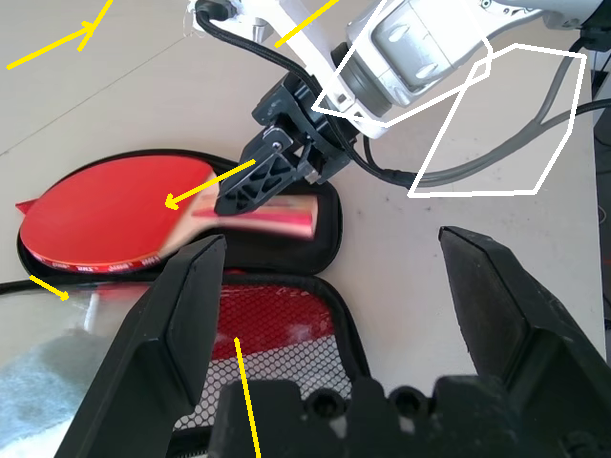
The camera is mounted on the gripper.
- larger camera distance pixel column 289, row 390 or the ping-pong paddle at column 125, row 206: The ping-pong paddle at column 125, row 206
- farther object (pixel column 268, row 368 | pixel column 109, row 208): Pixel column 109, row 208
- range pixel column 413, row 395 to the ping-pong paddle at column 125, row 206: 295 millimeters
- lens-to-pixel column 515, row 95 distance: 454 millimeters
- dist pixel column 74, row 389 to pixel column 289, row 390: 147 millimeters
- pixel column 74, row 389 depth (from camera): 164 millimeters
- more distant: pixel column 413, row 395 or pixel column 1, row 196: Pixel column 1, row 196
